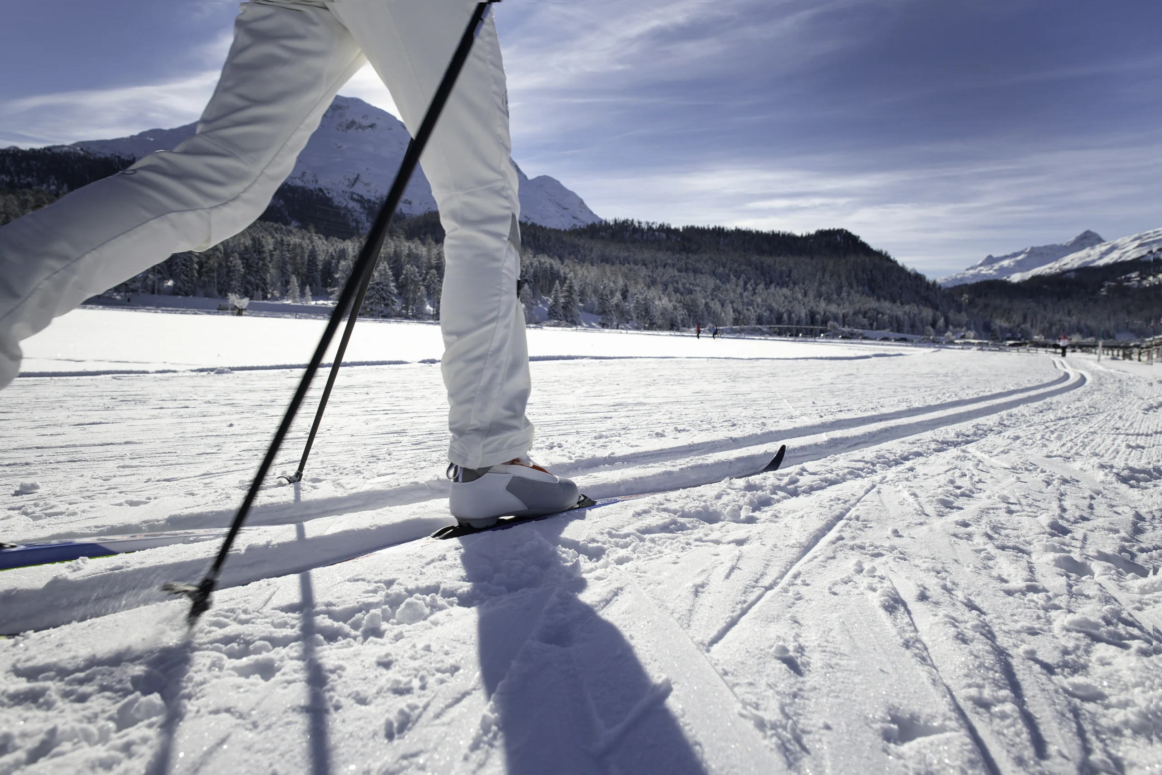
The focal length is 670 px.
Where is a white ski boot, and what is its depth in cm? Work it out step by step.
Pixel: (507, 493)
Opposite edges: (451, 496), (577, 489)
Size in the image = √((577 - 451)² + (496 - 489)²) = 126 px
Real size ≈ 26.0 cm
Depth = focal length · real size / size in the image = 670 · 26.0 / 126 = 138.3 cm
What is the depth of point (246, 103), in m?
1.233
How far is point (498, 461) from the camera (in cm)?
136.7
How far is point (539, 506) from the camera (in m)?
1.417
